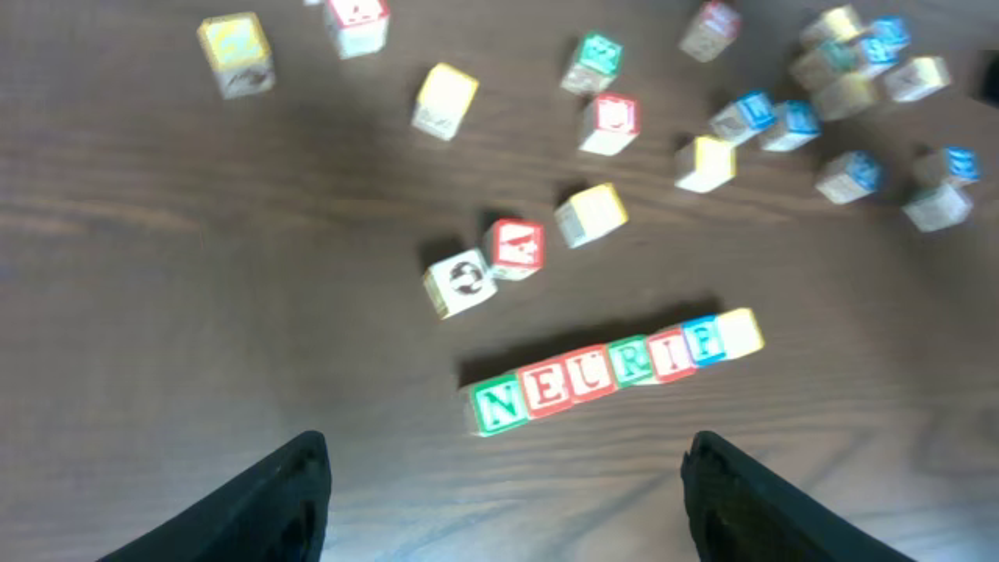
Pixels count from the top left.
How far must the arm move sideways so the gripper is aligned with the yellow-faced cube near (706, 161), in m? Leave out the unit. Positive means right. 0.152
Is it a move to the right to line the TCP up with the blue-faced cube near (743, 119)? Yes.
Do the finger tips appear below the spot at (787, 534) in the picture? No.
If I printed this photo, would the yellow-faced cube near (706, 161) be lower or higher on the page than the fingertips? Higher.
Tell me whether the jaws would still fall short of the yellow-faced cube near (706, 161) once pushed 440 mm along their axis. No.
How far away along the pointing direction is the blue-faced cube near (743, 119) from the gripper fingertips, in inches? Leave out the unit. 13.9
